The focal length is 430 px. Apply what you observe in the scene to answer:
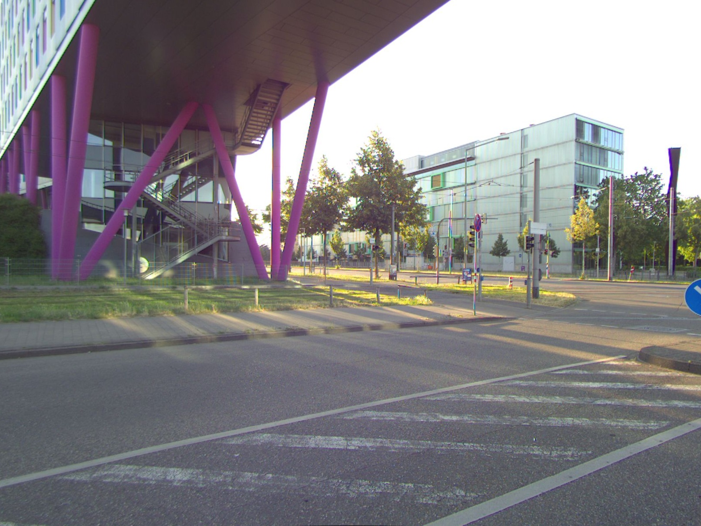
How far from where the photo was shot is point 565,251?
74.1 metres

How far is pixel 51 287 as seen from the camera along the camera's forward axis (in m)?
19.6

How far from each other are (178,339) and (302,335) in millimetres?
2573

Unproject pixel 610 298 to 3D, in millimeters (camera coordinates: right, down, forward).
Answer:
(11833, 1556, 19554)

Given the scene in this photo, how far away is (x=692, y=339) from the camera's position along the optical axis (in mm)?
8259

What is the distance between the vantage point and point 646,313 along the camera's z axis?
46.6 feet

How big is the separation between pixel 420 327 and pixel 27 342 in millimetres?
8226

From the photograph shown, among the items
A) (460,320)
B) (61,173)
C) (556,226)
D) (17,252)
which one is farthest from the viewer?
(556,226)

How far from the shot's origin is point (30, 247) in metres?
29.1

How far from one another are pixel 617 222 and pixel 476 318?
186 ft

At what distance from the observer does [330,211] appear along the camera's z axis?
48.5 metres

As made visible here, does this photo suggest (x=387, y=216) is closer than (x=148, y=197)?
No

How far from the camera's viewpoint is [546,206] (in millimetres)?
77306

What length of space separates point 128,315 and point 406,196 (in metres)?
30.1

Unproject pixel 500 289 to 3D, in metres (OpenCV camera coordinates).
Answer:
(7.97, 1.37, 22.83)

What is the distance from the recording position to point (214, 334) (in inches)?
359

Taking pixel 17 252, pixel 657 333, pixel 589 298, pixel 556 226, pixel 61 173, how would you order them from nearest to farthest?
pixel 657 333
pixel 589 298
pixel 61 173
pixel 17 252
pixel 556 226

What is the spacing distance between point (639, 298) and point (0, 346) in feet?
73.9

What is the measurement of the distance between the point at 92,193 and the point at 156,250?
352 inches

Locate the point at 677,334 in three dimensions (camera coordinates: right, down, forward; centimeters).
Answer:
(756, 158, 995)

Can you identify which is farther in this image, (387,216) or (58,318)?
(387,216)

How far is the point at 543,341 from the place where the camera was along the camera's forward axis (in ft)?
29.2

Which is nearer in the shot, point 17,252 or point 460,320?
point 460,320
